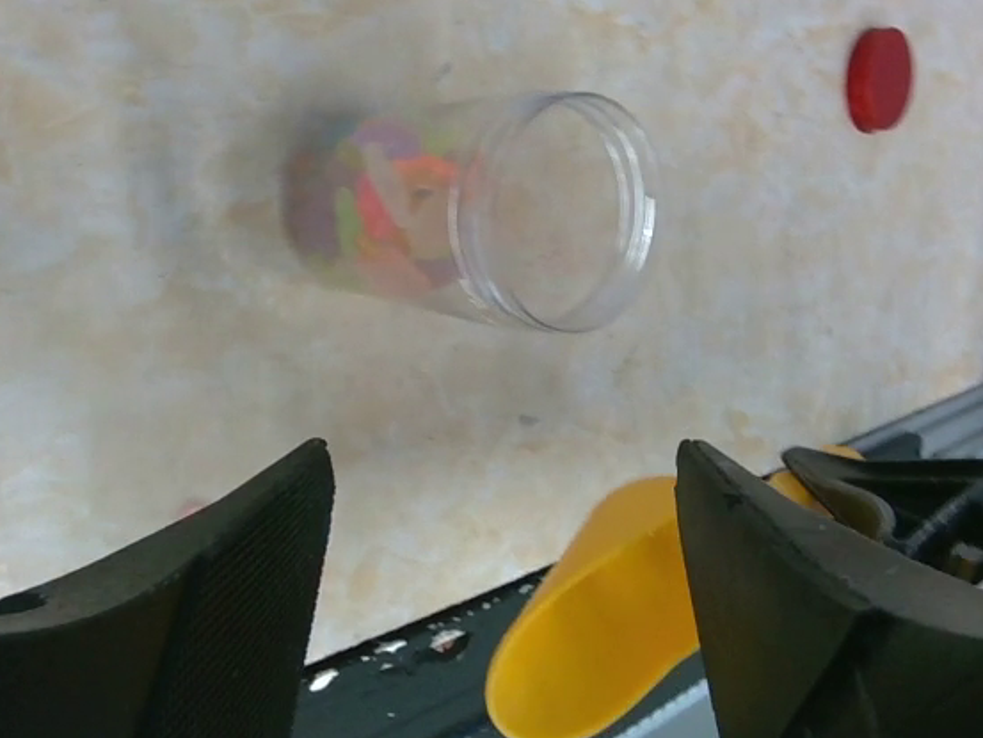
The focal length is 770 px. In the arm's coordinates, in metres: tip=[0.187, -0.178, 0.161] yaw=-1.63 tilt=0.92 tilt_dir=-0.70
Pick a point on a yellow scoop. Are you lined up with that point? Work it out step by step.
Yellow scoop: pixel (599, 635)
Going straight down, the gripper lands at: (234, 353)
Error right in the picture ≈ 0.055 m
Error up in the picture ≈ -0.070 m
Picture right, in the arm's axes = (cos(yaw), sin(yaw)) = (cos(-1.63), sin(-1.63)) = (-0.059, -0.998)
Picture up, in the arm's axes = (-sin(yaw), cos(yaw)) = (0.998, -0.059)
Move = error right × picture right + error up × picture up = 0.055 × (-0.059, -0.998) + (-0.070) × (0.998, -0.059) = (-0.073, -0.051) m
New position = tip + move = (0.187, -0.178) + (-0.073, -0.051) = (0.114, -0.229) m
Distance to move = √((-0.073)² + (-0.051)²) = 0.089 m
Lined up (within 0.02 m)? 0.089 ≥ 0.02, so no
